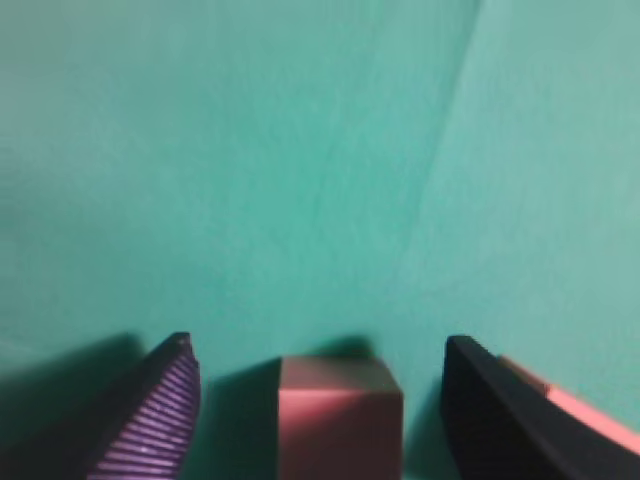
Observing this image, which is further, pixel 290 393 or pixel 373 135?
pixel 373 135

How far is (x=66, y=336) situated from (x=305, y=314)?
2.79 inches

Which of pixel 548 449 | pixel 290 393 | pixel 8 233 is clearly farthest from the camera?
pixel 8 233

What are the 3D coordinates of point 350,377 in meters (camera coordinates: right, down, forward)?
(0.007, 0.041, 0.130)

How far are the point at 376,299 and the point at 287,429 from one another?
0.048 meters

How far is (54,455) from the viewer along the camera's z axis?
0.070 m

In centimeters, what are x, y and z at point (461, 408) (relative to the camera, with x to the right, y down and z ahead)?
(2.5, 3.3, 8.8)

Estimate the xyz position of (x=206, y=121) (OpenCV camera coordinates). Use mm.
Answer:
(-34, -30, 145)

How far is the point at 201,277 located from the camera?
0.147 meters

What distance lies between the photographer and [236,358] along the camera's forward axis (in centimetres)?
14.9

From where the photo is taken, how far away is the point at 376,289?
0.491 ft

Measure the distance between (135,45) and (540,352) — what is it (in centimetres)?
15.2

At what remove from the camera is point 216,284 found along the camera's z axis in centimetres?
14.8

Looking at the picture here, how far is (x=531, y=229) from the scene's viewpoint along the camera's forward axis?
0.151 m

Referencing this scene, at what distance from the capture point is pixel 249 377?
0.149 m

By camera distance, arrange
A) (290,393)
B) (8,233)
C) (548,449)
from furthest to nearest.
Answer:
(8,233) > (290,393) > (548,449)

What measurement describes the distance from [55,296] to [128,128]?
5.4 cm

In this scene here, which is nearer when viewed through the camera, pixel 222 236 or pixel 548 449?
pixel 548 449

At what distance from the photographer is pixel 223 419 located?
0.488 feet

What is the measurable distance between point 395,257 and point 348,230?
0.054ft

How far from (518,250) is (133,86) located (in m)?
0.125

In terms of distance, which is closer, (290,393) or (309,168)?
(290,393)

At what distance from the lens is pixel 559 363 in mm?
153
